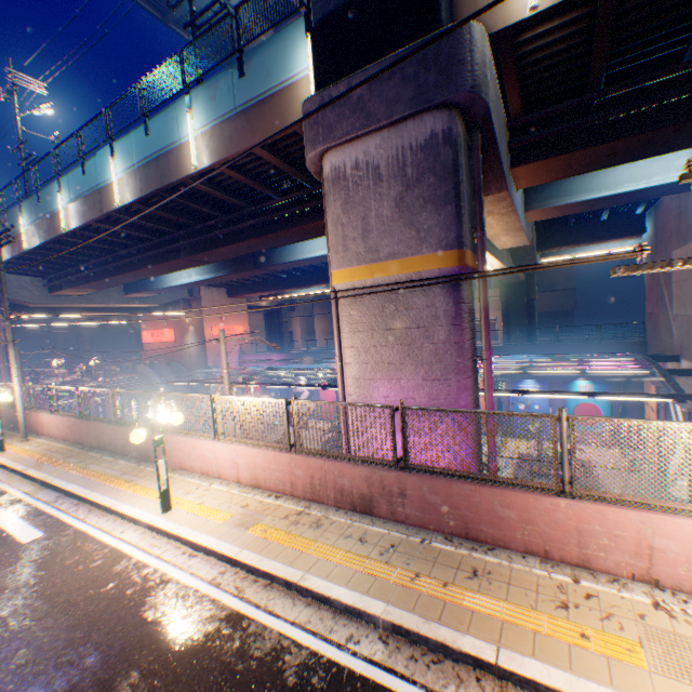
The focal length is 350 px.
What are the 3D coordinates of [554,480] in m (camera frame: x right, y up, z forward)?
(3.02, -1.95, 5.02)

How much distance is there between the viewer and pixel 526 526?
5.30m

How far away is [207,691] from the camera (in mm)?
3904

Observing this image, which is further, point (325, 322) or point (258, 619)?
point (325, 322)

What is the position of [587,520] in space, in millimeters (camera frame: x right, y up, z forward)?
(3405, -2460, 4875)

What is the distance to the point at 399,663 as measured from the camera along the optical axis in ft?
13.2

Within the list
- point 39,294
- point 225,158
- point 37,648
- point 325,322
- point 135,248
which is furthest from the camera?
point 325,322

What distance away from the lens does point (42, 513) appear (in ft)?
27.6

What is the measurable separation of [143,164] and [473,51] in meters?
12.3

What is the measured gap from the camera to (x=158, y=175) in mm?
12852

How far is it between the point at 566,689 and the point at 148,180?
16.8m

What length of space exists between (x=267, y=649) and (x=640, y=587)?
491 cm

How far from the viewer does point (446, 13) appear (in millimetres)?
6852

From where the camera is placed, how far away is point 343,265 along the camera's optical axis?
8.33 metres

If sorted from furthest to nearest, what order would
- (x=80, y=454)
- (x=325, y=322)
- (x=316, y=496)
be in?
(x=325, y=322) > (x=80, y=454) > (x=316, y=496)

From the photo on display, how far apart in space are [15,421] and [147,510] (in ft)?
47.0

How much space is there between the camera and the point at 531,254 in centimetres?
2250

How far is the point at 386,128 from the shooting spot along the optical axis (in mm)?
7453

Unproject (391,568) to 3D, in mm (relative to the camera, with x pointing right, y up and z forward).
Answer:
(705, -3409, 5309)

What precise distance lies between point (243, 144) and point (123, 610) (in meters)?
11.5

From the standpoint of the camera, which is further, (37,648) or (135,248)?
(135,248)

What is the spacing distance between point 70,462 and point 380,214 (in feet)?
40.6

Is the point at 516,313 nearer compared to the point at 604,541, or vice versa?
the point at 604,541
